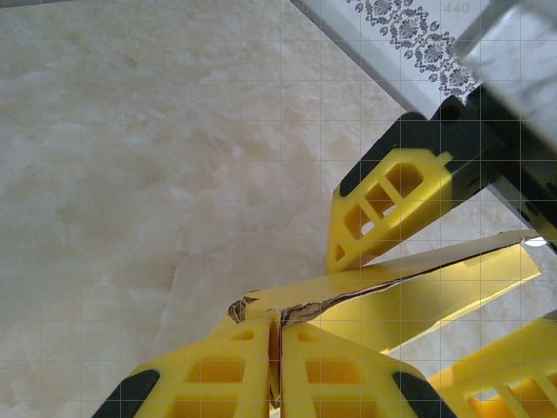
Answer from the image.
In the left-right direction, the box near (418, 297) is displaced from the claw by 5.6 cm to the right.
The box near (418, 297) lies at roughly 13.3 cm from the camera.
